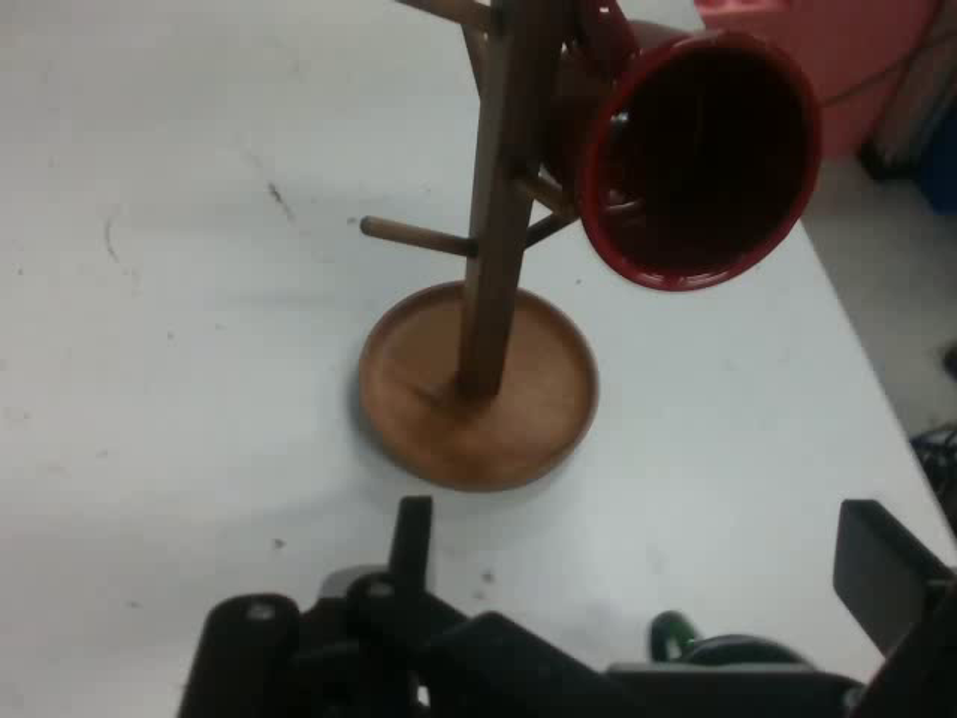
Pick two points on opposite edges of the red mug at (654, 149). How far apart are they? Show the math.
True span ≈ 10.6 cm
Endpoints: (551, 123), (812, 189)
Span in the image = √((812 − 551)² + (189 − 123)²) = 269 px
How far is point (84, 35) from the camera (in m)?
0.743
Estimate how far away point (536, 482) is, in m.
0.537
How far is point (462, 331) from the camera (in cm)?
51.3
